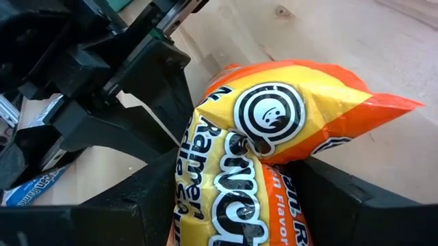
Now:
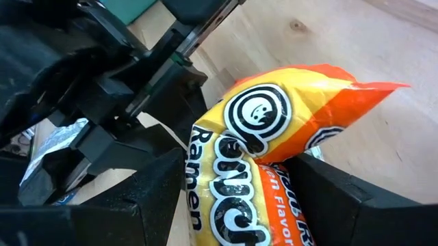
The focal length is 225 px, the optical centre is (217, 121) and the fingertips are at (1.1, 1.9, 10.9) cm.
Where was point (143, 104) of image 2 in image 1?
[120, 80]
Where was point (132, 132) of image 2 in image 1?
[110, 110]
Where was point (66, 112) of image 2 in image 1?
[39, 85]
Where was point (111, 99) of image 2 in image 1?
[85, 71]
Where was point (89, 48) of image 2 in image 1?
[58, 12]
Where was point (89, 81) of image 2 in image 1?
[62, 52]
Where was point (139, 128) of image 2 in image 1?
[118, 107]
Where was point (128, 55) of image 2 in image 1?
[105, 27]
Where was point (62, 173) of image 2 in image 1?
[38, 151]
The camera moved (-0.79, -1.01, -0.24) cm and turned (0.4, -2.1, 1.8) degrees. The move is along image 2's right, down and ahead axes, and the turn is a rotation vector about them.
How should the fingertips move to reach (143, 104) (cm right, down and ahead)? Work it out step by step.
Match in image 1: (120, 80)
Lens distortion: small
Corrected for the turn = (120, 80) rotated by (-0.4, 2.1, -1.8) degrees = (129, 85)
Parallax in y = 85 - 104 = -19 px
Pixels from centre = 85 - 121 = -36 px
Depth = (focal length × move down - pixels from centre × move ahead) / parallax = (225 × (-1.01) - (-36) × (-0.24)) / (-19) = (-227.25 - 8.64) / (-19) = -235.89 / (-19) = 12.4 cm
Right of the camera = (x - centre x) × depth / focal length = (143 - 217) × 12.4 / 225 = -4.1 cm
Down from the camera = (y - centre y) × depth / focal length = (104 - 121) × 12.4 / 225 = -0.9 cm
Offset = (right, down, depth) - fingertips = (-4.1, -0.9, 12.4) - (1.1, 1.9, 10.9) = (-5.2, -2.8, 1.5) cm
Is that point where the fingertips would close? no
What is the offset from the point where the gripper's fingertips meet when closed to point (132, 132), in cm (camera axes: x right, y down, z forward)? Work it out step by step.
Match in image 1: (110, 110)
Lens distortion: small
Corrected for the turn = (110, 110) rotated by (-0.4, 2.1, -1.8) degrees = (120, 115)
Parallax in y = 115 - 132 = -17 px
Pixels from centre = 115 - 121 = -6 px
Depth = (focal length × move down - pixels from centre × move ahead) / parallax = (225 × (-1.01) - (-6) × (-0.24)) / (-17) = (-227.25 - 1.44) / (-17) = -228.69 / (-17) = 13.5 cm
Right of the camera = (x - centre x) × depth / focal length = (132 - 217) × 13.5 / 225 = -5.1 cm
Down from the camera = (y - centre y) × depth / focal length = (132 - 121) × 13.5 / 225 = 0.7 cm
Offset = (right, down, depth) - fingertips = (-5.1, 0.7, 13.5) - (1.1, 1.9, 10.9) = (-6.2, -1.2, 2.6) cm
Is that point where the fingertips would close? no
